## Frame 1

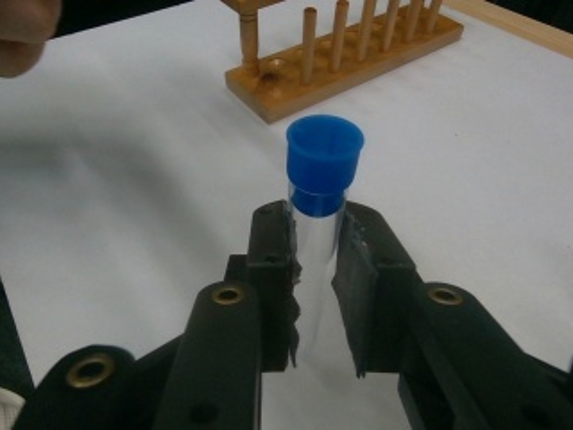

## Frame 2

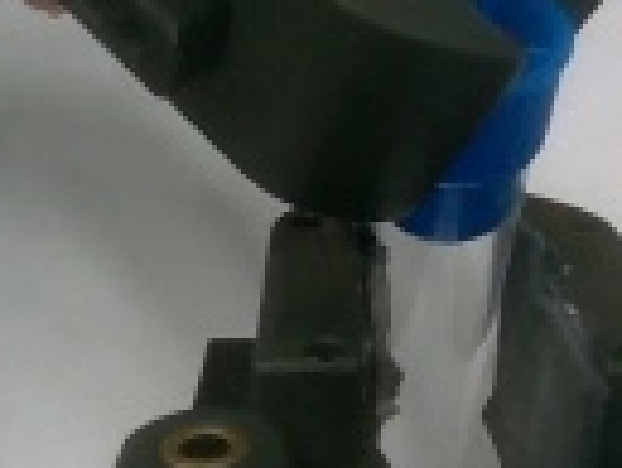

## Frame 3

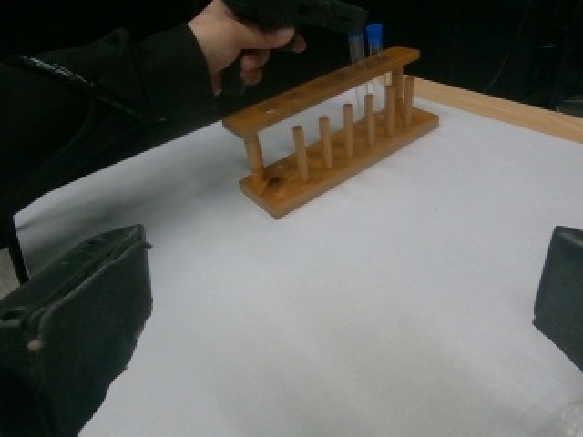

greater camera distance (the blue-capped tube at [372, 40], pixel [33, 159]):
blue-capped tube at [372, 40]
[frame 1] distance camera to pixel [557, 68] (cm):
36.9
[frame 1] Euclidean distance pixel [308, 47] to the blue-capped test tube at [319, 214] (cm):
25.6
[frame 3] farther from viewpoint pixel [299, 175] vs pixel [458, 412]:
pixel [299, 175]
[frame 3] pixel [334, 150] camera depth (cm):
42.7
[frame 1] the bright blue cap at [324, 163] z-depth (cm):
6.6
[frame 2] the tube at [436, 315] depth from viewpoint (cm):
8.5
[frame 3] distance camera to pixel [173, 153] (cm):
51.9
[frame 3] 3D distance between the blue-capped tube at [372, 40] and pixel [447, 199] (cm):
18.4
